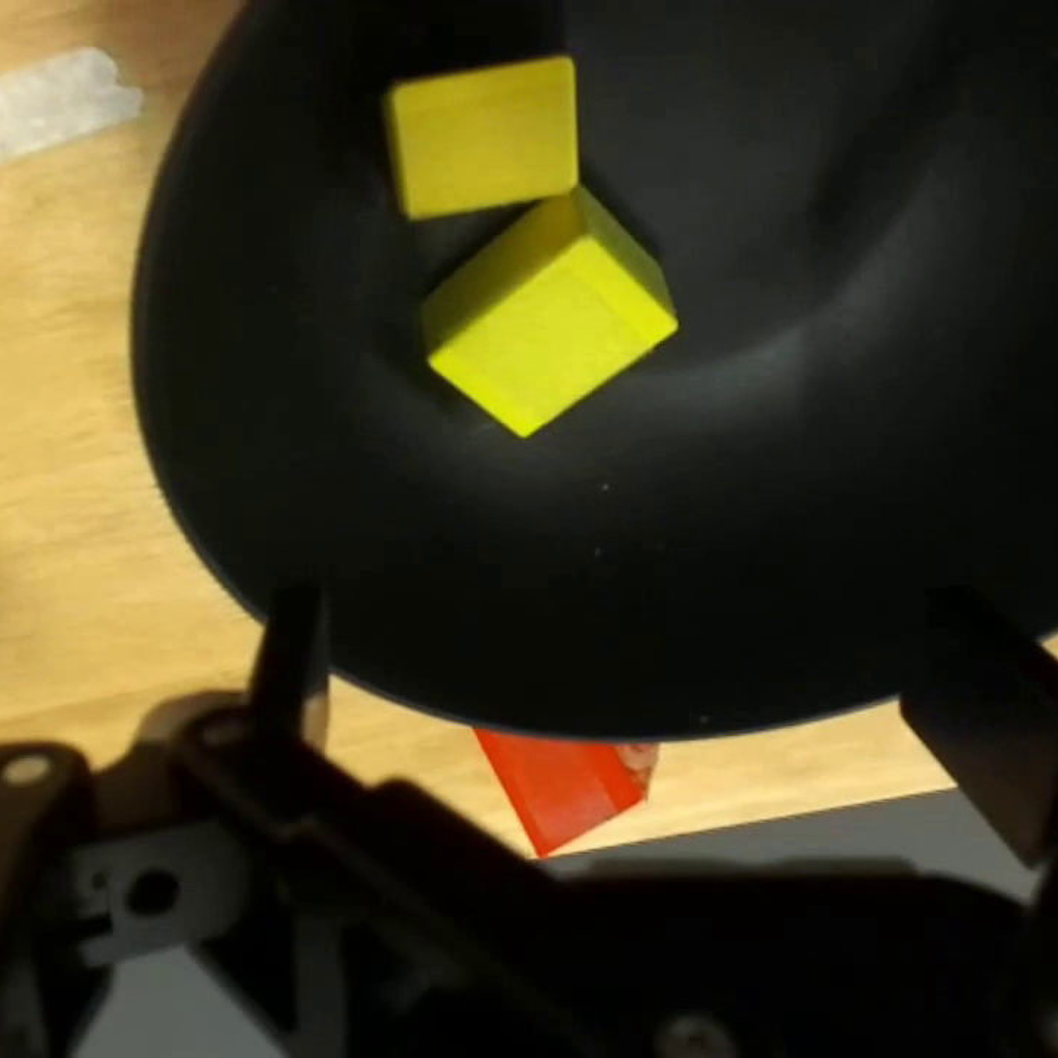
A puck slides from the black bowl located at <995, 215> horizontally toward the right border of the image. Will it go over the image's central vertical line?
no
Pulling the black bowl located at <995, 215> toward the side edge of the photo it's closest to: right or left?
right
